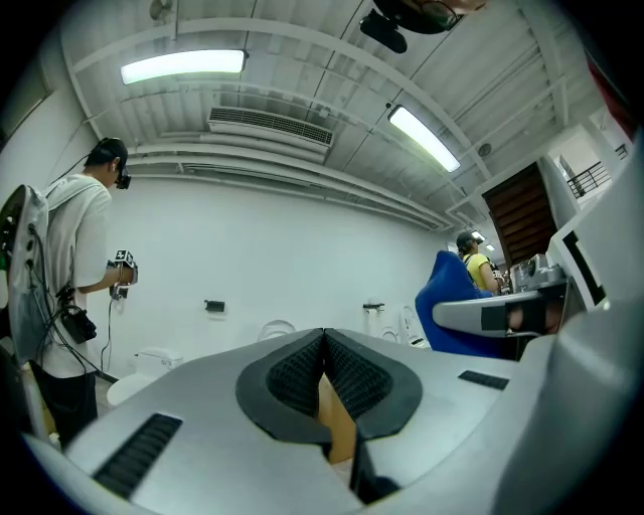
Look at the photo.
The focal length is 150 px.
Question: Range to the blue cloth located at [459, 291] in m? No need to be exact. Leave out the unit.
Answer: 0.1

Question: Can you tell how far the spot at pixel [351, 123] is from the camera in m? No need to be exact. Leave out the unit.
Answer: 1.5

Question: how far away is the spot at pixel [403, 158] from the camera in this shot
Report lengths in m. No need to be exact. Leave out the unit.
Answer: 1.9

Question: What's the range from the camera to the spot at pixel [317, 225] in m? No need to be exact. Leave out the unit.
Answer: 2.1

Question: Does the spot at pixel [349, 205] or the spot at pixel [312, 352] sit farther from the camera?
Answer: spot at pixel [349, 205]

Question: Find the distance between the spot at pixel [255, 155] and the camera. Report lengths in m. No need to be exact. Leave out the unit.
Answer: 1.4

Question: Quick one: depth of the spot at pixel [330, 213] in m? No need to be exact. Leave out the unit.
Answer: 2.2

Question: For the log: distance between the spot at pixel [349, 205] and the blue cloth located at [459, 291] in m? No need to be exact. Leave out the unit.
Answer: 2.5

